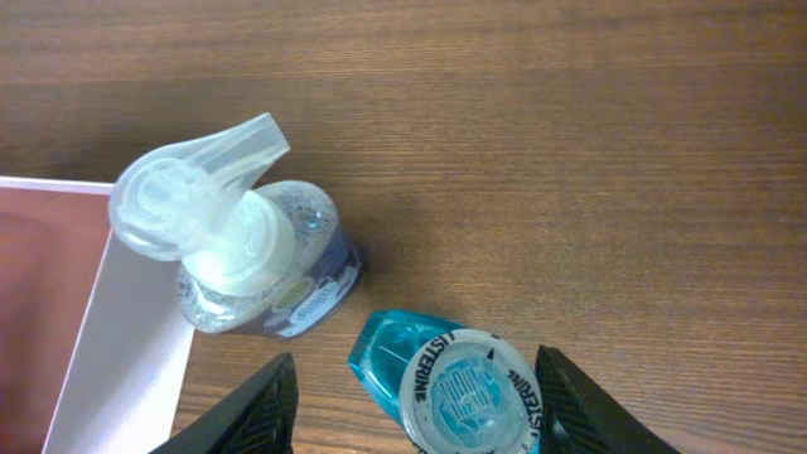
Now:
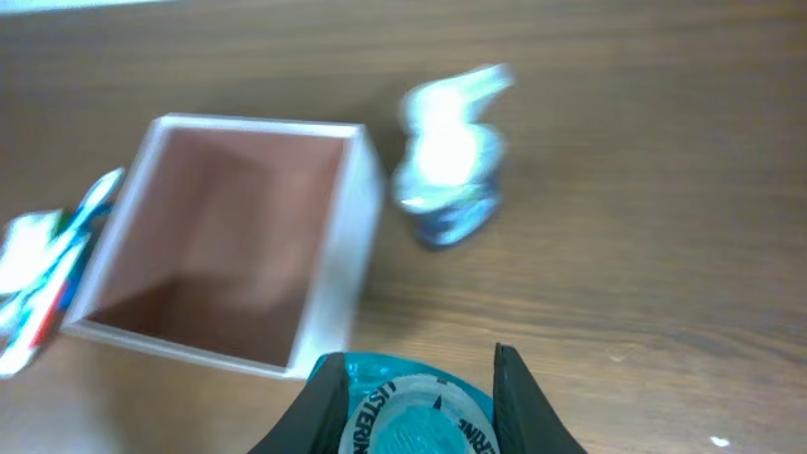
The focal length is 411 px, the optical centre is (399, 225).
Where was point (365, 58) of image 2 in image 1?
[197, 59]
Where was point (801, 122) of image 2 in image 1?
[725, 147]
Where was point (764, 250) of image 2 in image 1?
[693, 316]
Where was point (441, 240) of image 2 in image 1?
[287, 334]
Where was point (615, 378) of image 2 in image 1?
out of view
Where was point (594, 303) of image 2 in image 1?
hidden
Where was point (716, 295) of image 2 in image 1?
[640, 382]
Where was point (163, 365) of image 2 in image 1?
out of view
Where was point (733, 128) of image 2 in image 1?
[653, 154]
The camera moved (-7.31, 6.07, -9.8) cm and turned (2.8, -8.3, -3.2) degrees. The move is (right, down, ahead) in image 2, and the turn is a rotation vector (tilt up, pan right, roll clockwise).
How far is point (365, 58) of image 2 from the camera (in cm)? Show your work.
In image 1: (197, 59)
Lens distortion: small
With the camera's turn undone = (197, 59) rotated by (-2.8, 8.3, 3.2) degrees = (277, 82)
Parallax in x = 277 - 365 = -88 px
Pixels from centre = 277 - 399 = -122 px
Depth = (focal length * move right - pixels from centre * move ahead) / parallax = (411 * (-7.31) - (-122) * (-9.8)) / (-88) = (-3004.41 - 1195.6) / (-88) = -4200.01 / (-88) = 47.7 cm
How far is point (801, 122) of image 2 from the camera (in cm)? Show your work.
In image 1: (725, 147)
Lens distortion: small
With the camera's turn undone = (725, 147) rotated by (-2.8, 8.3, 3.2) degrees = (836, 181)
Parallax in y = 181 - 122 = 59 px
Pixels from centre = 181 - 225 = -44 px
Depth = (focal length * move down - pixels from centre * move ahead) / parallax = (411 * 6.07 - (-44) * (-9.8)) / 59 = (2494.77 - 431.2) / 59 = 2063.57 / 59 = 35.0 cm
